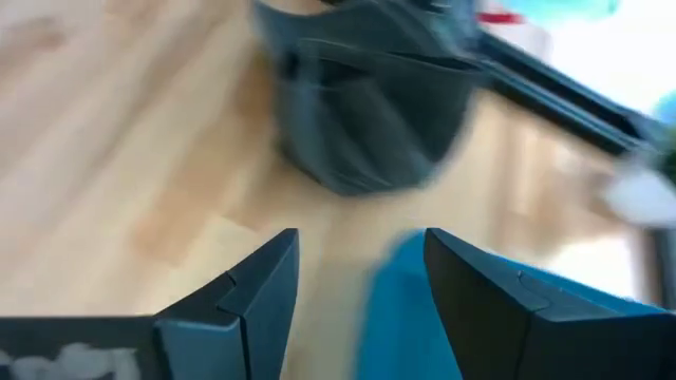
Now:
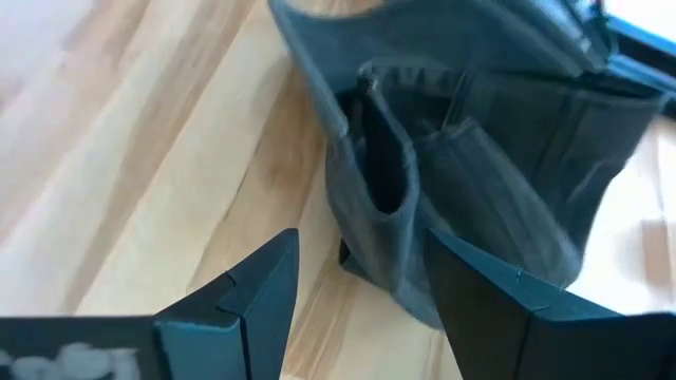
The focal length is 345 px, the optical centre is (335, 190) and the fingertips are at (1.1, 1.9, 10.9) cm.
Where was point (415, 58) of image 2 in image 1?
[341, 42]
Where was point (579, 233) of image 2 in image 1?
[437, 149]
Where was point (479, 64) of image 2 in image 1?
[381, 49]
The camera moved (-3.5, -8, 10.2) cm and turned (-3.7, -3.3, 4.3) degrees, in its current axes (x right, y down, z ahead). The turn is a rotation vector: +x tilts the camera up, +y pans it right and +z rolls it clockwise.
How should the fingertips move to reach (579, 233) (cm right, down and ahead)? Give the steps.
In image 1: (437, 149)
Lens distortion: small
Without the rotation = (437, 149) rotated by (3.7, 3.3, -4.3) degrees = (456, 117)
Disparity in x = 456 - 579 = -123 px
Pixels from centre = 456 - 335 = 121 px
Depth = (focal length * move right - pixels from centre * move ahead) / disparity = (345 * (-3.5) - 121 * 10.2) / (-123) = (-1207.5 - 1234.2) / (-123) = -2441.7 / (-123) = 19.9 cm
Right of the camera ~ 14.3 cm
Down from the camera ~ 2.5 cm
From the fingertips = (right, down, depth) - fingertips = (14.3, 2.5, 19.9) - (1.1, 1.9, 10.9) = (13.2, 0.6, 9.0) cm
Would the fingertips close on that exact spot? no
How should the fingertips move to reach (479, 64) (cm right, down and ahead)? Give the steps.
In image 1: (381, 49)
Lens distortion: small
Without the rotation = (381, 49) rotated by (3.7, 3.3, -4.3) degrees = (391, 17)
Disparity in x = 391 - 479 = -88 px
Pixels from centre = 391 - 335 = 56 px
Depth = (focal length * move right - pixels from centre * move ahead) / disparity = (345 * (-3.5) - 56 * 10.2) / (-88) = (-1207.5 - 571.2) / (-88) = -1778.7 / (-88) = 20.2 cm
Right of the camera = (x - centre x) * depth / focal length = (479 - 335) * 20.2 / 345 = 8.4 cm
Down from the camera = (y - centre y) * depth / focal length = (64 - 190) * 20.2 / 345 = -7.4 cm
From the fingertips = (right, down, depth) - fingertips = (8.4, -7.4, 20.2) - (1.1, 1.9, 10.9) = (7.3, -9.3, 9.3) cm
Would the fingertips close on that exact spot? no
